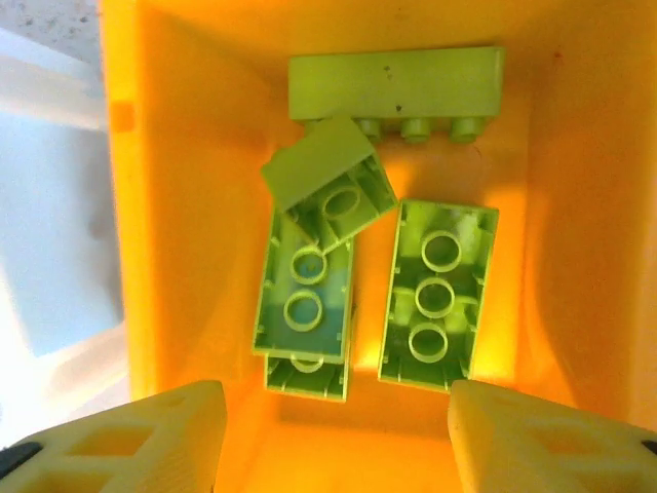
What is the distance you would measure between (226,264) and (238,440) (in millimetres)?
66

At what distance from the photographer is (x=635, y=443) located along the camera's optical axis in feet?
0.20

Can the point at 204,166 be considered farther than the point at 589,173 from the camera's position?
Yes

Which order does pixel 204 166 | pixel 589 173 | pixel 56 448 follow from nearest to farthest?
pixel 56 448 → pixel 589 173 → pixel 204 166

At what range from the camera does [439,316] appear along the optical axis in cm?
13.3

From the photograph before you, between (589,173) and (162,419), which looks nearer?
(162,419)

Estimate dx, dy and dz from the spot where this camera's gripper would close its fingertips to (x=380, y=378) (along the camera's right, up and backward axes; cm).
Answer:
(1.6, -1.0, -4.7)

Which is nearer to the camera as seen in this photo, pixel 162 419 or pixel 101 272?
pixel 162 419

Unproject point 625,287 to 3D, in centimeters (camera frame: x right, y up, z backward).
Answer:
(5.8, -0.7, -7.8)

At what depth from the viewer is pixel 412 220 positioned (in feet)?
0.45

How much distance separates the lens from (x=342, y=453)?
155 mm

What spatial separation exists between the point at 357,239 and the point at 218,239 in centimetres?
5.7

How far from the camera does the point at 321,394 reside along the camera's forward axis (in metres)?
0.14

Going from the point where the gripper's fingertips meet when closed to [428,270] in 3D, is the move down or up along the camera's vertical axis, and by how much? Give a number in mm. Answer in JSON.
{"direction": "up", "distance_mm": 28}

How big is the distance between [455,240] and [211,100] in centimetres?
8.6

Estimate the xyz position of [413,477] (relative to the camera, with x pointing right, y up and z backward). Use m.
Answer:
(0.030, -0.082, -0.144)

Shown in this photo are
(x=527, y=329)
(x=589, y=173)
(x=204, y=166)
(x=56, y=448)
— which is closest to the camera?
(x=56, y=448)

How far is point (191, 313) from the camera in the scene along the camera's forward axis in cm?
11.2

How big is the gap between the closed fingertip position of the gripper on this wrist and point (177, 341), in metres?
0.05

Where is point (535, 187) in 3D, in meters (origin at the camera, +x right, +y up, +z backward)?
(0.067, 0.021, -0.130)

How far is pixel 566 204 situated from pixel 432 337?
2.37 inches

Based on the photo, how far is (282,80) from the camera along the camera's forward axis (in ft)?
0.47

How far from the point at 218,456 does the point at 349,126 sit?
9.2cm

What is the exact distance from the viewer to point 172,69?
0.313 ft

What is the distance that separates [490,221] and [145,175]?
102mm

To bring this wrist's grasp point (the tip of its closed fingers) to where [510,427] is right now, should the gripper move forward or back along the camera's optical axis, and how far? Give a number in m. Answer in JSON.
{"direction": "back", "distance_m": 0.026}

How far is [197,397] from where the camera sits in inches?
3.11
